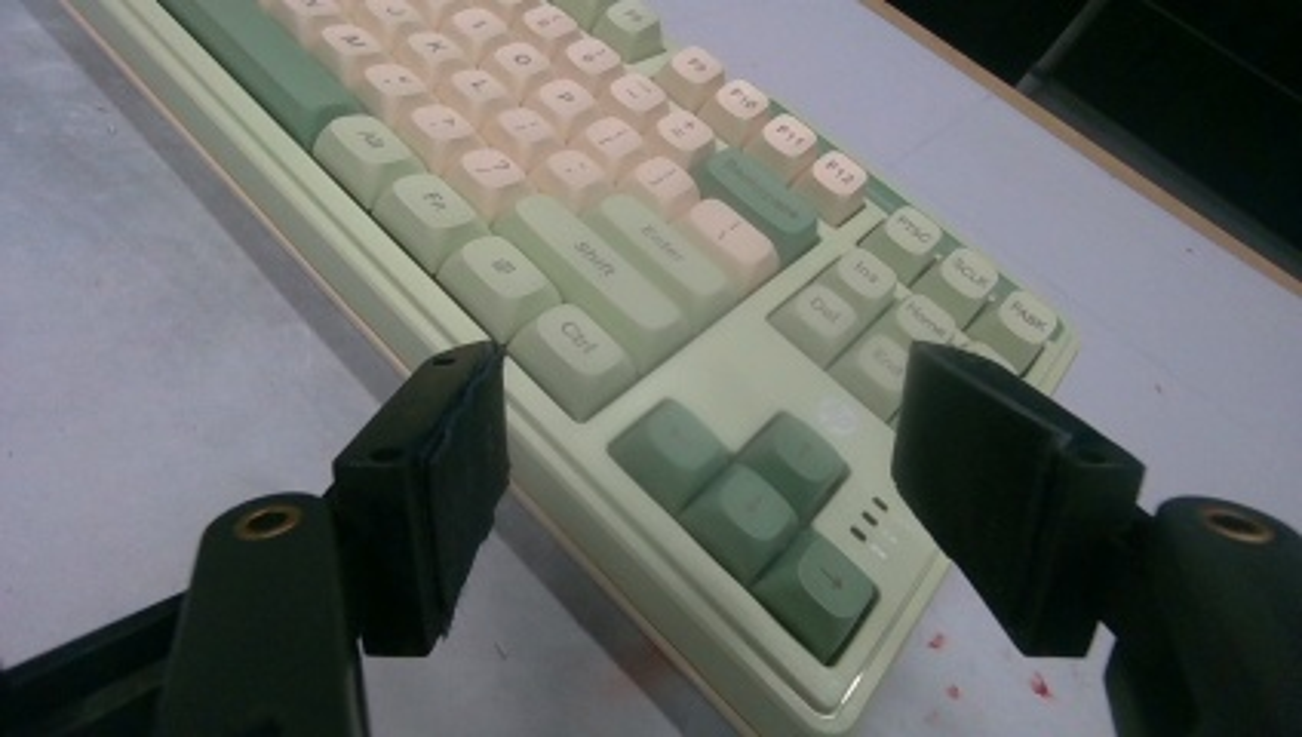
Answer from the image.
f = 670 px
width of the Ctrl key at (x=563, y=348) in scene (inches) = 0.8
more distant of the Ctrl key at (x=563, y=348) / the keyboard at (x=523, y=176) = keyboard
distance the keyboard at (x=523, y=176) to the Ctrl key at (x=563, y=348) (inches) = 2.0
